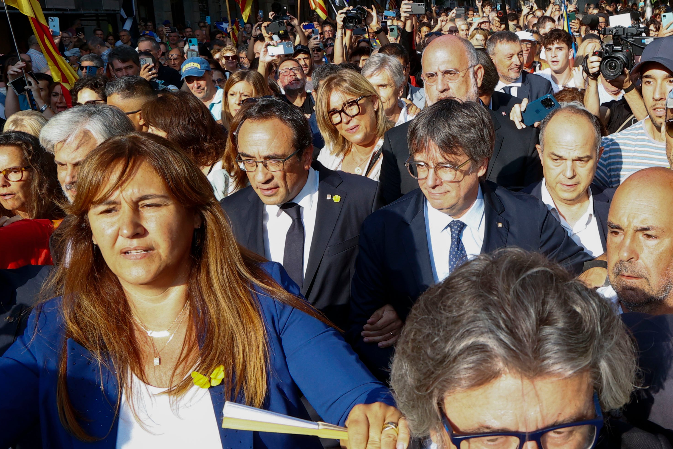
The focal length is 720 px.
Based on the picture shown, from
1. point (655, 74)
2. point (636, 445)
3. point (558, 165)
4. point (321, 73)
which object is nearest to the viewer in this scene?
point (636, 445)

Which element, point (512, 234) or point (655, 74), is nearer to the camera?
point (512, 234)

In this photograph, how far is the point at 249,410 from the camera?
170 centimetres

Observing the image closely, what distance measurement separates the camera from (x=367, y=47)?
30.7 ft

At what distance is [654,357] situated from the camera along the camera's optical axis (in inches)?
67.3

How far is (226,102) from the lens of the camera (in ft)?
20.7

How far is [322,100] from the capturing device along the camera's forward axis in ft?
16.2

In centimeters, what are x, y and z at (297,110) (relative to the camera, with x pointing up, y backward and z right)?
(61, -386, -20)

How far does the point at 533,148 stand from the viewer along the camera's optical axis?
4429 mm

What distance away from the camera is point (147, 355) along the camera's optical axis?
214 cm

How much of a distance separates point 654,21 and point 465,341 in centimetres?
1687

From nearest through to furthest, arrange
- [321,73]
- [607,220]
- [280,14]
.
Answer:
1. [607,220]
2. [321,73]
3. [280,14]

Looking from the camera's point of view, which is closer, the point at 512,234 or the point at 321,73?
the point at 512,234

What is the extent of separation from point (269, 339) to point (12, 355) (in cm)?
70

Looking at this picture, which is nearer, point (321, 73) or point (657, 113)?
point (657, 113)

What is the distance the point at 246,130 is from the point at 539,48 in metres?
7.75

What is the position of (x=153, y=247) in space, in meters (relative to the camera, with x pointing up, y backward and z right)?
(-0.06, -2.08, -0.52)

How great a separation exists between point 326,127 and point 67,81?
3.49 meters

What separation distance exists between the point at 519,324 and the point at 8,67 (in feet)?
27.7

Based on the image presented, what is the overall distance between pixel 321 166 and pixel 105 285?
189 cm

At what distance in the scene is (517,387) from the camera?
154 cm

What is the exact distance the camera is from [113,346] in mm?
2081

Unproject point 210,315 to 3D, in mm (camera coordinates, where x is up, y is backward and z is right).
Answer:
(-269, -2140, -369)
